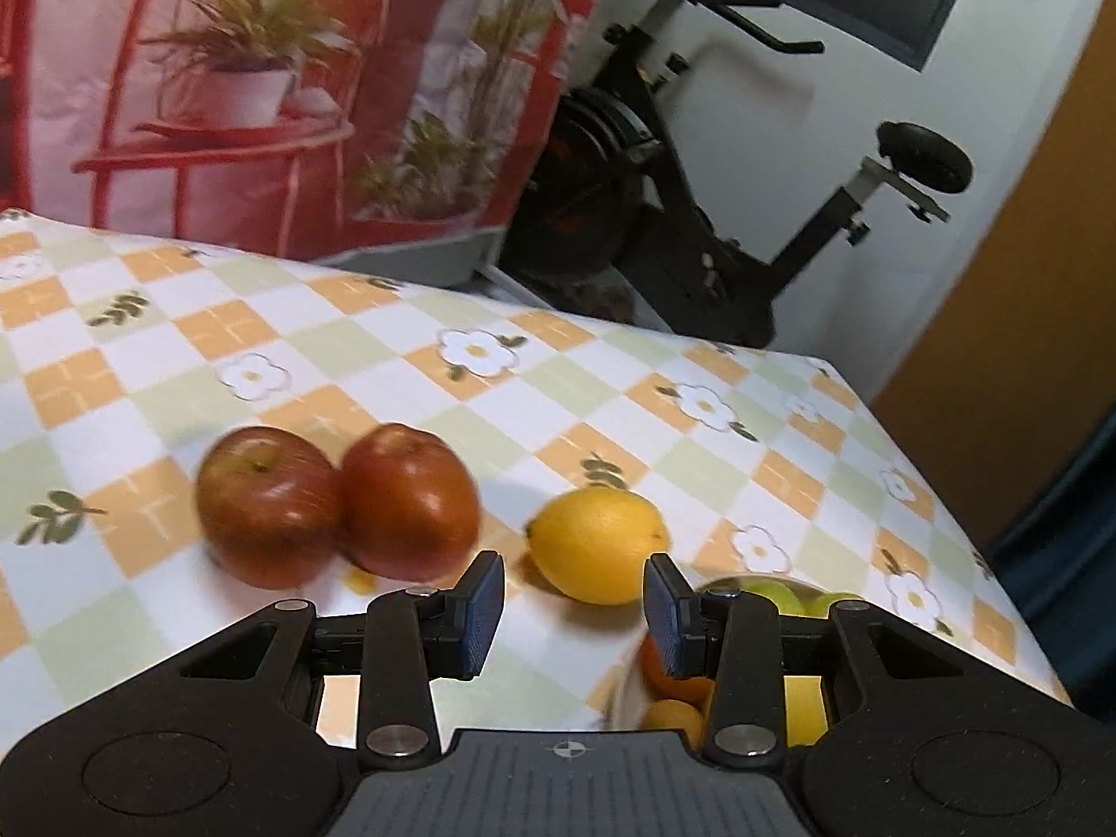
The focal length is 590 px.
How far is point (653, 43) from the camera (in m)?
1.12
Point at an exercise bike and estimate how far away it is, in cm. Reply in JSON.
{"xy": [584, 229], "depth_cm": 133.6}
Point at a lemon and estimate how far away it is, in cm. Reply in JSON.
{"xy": [593, 539], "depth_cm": 24.9}
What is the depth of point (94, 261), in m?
0.32
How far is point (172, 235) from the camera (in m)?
0.67
